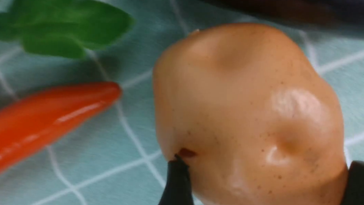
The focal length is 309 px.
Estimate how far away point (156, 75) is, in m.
0.12
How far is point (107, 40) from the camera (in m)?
0.13
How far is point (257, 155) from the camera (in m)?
0.10
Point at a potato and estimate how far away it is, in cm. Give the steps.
Location: (247, 109)
Edge pixels: (156, 124), (343, 124)
Span in pixels = 343 - 156 = 187 px
Real span ≈ 6.3 cm
Distance from the camera = focal length * real span / span in pixels = 309 * 6.3 / 187 = 10.4 cm
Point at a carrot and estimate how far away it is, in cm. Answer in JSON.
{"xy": [11, 129], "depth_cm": 14.3}
